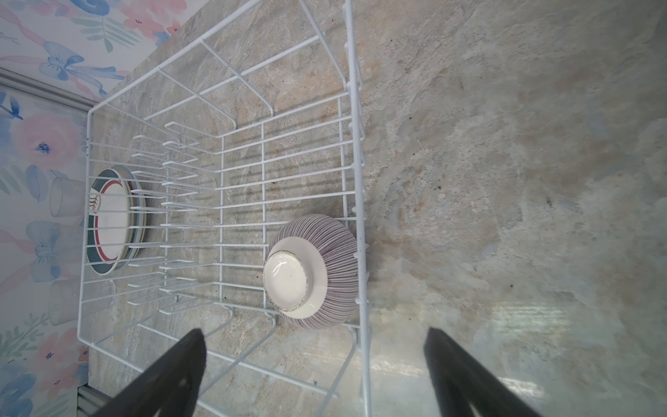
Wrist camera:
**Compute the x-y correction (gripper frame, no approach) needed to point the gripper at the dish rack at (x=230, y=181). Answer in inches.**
5.1 in to the left / 1.7 in down.

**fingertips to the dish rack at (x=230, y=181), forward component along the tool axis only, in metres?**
0.289 m.

